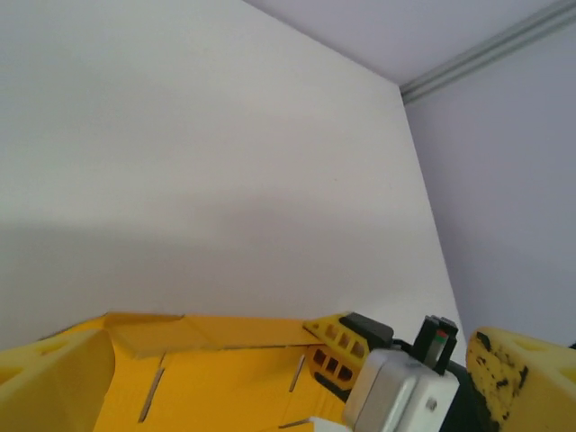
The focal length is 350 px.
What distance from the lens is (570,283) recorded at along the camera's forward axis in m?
0.583

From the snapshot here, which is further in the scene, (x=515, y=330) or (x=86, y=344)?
(x=515, y=330)

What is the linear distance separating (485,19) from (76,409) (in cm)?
74.6

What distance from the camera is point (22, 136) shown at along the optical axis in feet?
0.760

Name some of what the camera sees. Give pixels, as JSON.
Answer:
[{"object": "paper box", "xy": [207, 378]}]

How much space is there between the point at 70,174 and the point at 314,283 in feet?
0.871

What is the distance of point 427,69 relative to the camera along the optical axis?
721mm

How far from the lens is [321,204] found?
1.487 ft

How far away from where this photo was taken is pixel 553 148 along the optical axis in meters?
0.593

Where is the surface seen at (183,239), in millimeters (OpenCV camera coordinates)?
(-86, 20, 298)

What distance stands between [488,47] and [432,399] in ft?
2.288

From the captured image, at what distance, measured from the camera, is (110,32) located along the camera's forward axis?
298mm

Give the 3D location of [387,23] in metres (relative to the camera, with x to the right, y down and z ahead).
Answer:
(0.163, -0.304, 0.555)

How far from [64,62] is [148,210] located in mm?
127

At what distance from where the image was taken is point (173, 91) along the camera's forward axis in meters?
0.330

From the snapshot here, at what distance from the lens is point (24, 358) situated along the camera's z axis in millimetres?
75

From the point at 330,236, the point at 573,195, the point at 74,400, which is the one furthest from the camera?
the point at 573,195

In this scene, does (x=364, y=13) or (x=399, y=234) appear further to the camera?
(x=399, y=234)
